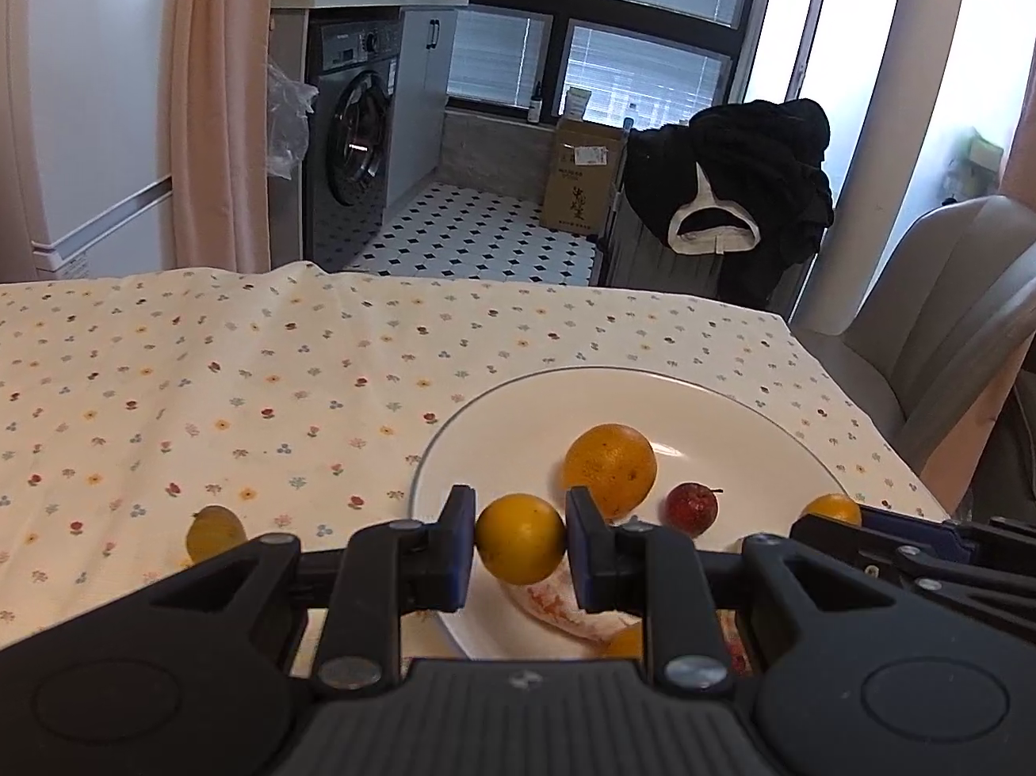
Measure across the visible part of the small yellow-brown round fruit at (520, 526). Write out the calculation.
Real size ≈ 2.2 cm
Opposite edges: (520, 493), (520, 584)
Size in the image = 584 - 493 = 91 px
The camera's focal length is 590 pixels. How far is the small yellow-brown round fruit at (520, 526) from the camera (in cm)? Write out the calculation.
Depth = focal length × real size / size in the image = 590 × 2.2 / 91 = 14.3 cm
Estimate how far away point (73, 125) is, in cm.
63.6
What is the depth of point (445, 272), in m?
1.975
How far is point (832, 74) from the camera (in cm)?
134.0
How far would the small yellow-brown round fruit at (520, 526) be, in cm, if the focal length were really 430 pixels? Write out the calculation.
Depth = focal length × real size / size in the image = 430 × 2.2 / 91 = 10.4 cm
